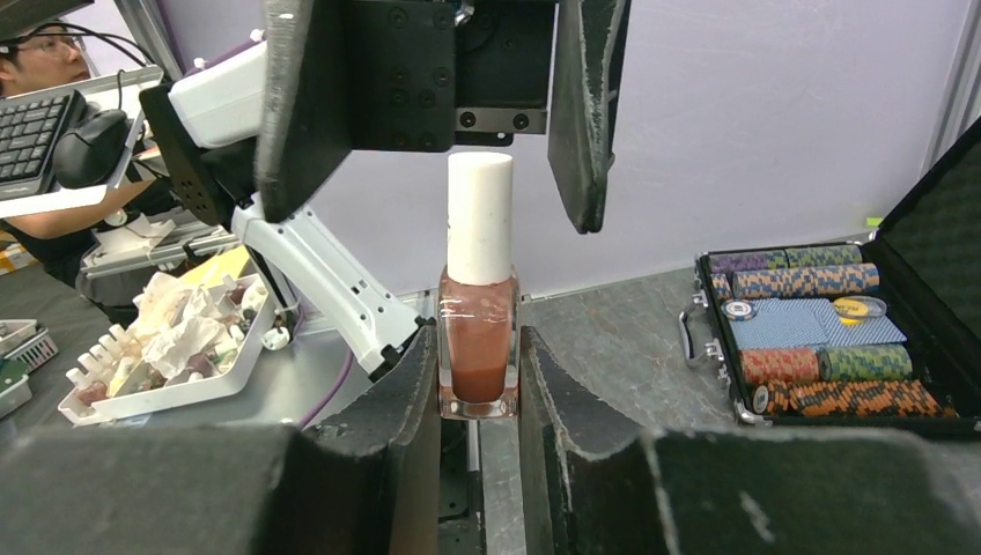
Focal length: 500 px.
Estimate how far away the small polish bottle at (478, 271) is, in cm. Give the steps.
Real size ≈ 6.3 cm
Edge pixels: (478, 152), (478, 417)
Apparent size = 417 - 152 = 265 px
Depth = focal length * real size / apparent size = 500 * 6.3 / 265 = 11.9 cm
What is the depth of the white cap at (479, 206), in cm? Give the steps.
Real size ≈ 3.1 cm
Edge pixels: (479, 285), (480, 152)
Apparent size = sqrt((480 - 479)^2 + (285 - 152)^2) = 133 px
Depth = focal length * real size / apparent size = 500 * 3.1 / 133 = 11.7 cm
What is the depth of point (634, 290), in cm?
71.7
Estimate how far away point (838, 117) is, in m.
0.704
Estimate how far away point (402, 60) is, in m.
0.170
